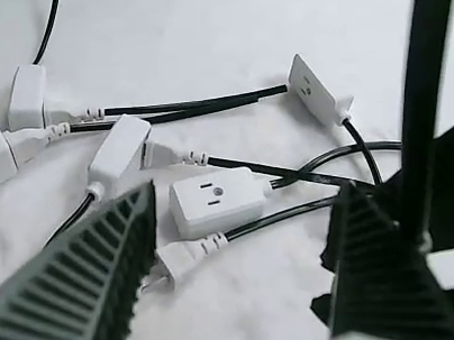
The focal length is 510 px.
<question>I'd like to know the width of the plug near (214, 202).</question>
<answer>~0.033m.</answer>
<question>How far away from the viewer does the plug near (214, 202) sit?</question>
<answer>~0.276m.</answer>
